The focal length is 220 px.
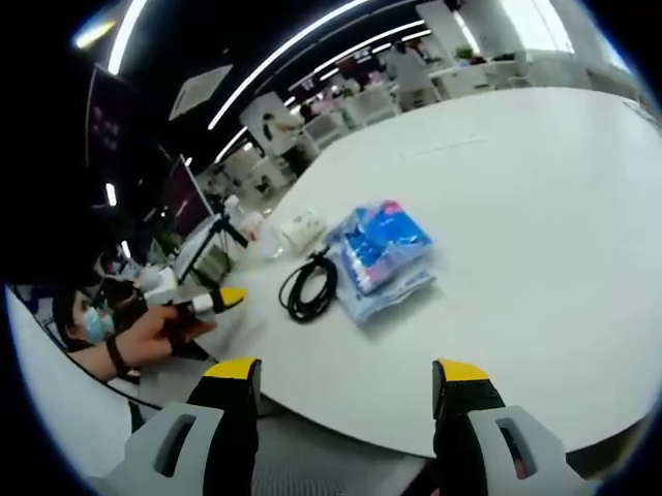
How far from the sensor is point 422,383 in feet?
0.556

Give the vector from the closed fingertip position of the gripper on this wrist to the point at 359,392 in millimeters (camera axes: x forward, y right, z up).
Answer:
(69, 8, -85)

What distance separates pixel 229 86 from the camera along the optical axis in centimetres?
279.9

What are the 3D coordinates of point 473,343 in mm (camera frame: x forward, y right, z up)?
(167, 125, -81)

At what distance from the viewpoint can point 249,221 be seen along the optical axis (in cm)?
44.5

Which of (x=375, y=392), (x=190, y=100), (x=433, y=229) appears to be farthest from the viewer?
(x=190, y=100)

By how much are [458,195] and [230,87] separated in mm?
4725

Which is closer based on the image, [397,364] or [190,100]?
[397,364]

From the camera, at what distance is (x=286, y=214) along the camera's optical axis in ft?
2.276

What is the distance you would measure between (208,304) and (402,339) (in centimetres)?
28.4

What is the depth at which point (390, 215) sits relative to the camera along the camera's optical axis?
32.0 centimetres

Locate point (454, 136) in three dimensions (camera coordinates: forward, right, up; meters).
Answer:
(0.452, 0.299, 0.317)

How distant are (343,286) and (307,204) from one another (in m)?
0.406

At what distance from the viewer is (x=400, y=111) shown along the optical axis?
7.806ft

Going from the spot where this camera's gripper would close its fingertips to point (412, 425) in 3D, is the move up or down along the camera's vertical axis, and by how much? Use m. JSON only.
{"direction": "down", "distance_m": 0.095}

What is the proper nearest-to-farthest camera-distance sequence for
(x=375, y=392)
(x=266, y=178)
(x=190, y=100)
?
(x=375, y=392) < (x=190, y=100) < (x=266, y=178)

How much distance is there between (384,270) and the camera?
255 mm

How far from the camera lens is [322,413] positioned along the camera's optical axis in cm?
19.7

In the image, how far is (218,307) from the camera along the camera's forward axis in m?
0.306

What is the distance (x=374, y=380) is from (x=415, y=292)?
0.111 meters

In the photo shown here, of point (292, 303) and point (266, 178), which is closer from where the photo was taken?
point (292, 303)

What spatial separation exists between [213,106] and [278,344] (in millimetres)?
5006

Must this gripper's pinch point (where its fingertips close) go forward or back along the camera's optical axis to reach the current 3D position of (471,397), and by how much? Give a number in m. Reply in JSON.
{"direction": "back", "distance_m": 0.064}

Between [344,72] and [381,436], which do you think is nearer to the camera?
[381,436]

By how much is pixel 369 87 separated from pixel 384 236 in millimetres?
3018

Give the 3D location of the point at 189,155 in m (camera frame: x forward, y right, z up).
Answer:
(3.805, -3.546, 2.405)

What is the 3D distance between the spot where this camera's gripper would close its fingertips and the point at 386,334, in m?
0.113
